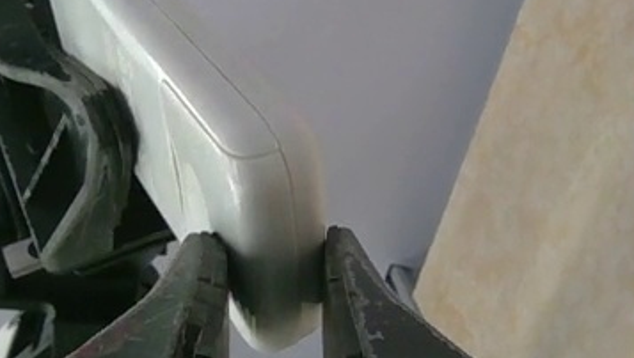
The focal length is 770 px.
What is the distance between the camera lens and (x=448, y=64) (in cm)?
69.7

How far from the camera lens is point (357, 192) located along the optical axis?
2.418 ft

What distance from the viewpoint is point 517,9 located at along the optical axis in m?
0.683

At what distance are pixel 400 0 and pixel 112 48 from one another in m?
0.531

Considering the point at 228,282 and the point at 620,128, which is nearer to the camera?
the point at 228,282

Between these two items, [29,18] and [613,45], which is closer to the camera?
[29,18]

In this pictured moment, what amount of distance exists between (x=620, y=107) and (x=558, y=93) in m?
0.076

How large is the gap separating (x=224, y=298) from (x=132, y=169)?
82 millimetres

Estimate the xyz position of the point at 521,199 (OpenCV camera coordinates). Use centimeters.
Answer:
(14.9, 1.4, 56.6)

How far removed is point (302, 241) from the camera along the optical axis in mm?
131

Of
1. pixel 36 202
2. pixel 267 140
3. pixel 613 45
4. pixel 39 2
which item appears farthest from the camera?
pixel 613 45

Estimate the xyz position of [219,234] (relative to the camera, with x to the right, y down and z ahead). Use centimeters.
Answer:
(-1.7, 1.0, 13.5)

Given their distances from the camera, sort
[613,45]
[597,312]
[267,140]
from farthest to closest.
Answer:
1. [613,45]
2. [597,312]
3. [267,140]

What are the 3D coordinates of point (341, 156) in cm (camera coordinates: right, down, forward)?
(2.3, -2.1, 71.9)

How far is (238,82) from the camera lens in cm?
13.5

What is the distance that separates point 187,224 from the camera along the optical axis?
0.515 feet

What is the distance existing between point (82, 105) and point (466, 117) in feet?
1.897

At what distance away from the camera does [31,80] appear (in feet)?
0.694

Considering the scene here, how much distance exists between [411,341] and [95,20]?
0.372 feet

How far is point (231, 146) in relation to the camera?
12.3 cm

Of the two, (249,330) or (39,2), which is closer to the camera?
(249,330)

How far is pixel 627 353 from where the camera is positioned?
0.423m

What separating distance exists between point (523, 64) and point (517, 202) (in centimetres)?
11.4
